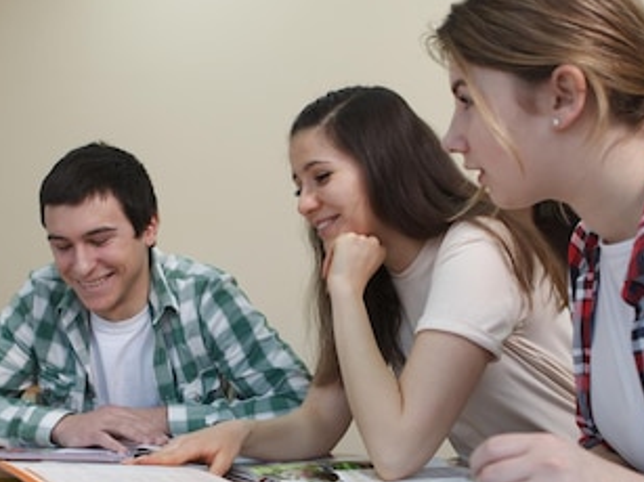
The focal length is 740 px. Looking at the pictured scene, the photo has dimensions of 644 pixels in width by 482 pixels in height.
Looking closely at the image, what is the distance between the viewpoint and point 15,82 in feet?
10.2

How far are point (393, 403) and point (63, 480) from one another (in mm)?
452

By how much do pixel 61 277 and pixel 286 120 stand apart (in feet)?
4.07

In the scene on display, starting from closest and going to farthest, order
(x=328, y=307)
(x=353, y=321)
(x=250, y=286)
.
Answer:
(x=353, y=321) → (x=328, y=307) → (x=250, y=286)

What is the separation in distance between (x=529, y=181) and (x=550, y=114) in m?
0.08

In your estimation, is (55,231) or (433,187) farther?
(55,231)

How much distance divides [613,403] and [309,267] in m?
1.87

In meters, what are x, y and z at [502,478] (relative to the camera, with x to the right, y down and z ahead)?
(0.15, 0.21, 0.65)

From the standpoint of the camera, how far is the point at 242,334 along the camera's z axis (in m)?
1.63

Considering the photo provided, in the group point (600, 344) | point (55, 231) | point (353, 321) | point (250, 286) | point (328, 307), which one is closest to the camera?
point (600, 344)

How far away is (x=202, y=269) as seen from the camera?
1.74 metres

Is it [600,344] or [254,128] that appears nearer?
[600,344]

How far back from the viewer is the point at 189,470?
3.23ft

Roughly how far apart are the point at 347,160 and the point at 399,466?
541 millimetres

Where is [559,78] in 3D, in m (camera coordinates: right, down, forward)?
(0.25, -0.17, 0.84)

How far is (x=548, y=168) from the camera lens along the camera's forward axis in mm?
890

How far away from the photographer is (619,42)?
2.81 feet

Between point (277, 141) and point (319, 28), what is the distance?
1.40 ft

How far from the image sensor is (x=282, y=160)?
272 cm

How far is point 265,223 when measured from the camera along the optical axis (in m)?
2.72

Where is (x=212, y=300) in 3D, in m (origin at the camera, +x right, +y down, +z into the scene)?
(-0.25, 0.14, 1.65)

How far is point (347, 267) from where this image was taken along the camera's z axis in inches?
46.8
